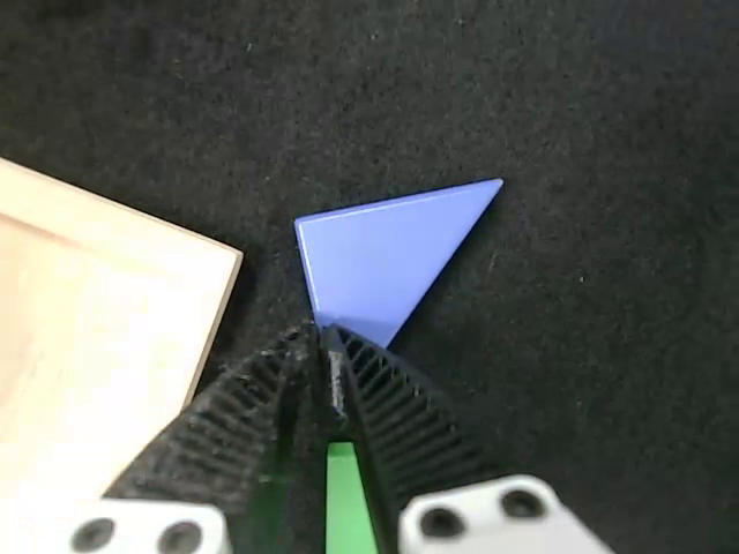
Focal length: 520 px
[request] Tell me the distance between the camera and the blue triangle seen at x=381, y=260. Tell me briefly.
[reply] The depth is 12.3 cm.
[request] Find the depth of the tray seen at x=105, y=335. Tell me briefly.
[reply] I'd say 12.6 cm.
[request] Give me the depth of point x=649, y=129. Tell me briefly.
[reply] Approximately 12.8 cm.
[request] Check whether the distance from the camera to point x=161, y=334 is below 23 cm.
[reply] Yep.
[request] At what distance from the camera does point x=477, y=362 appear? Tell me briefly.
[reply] Maybe 13.1 cm.
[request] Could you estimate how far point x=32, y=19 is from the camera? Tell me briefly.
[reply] Depth: 11.9 cm.
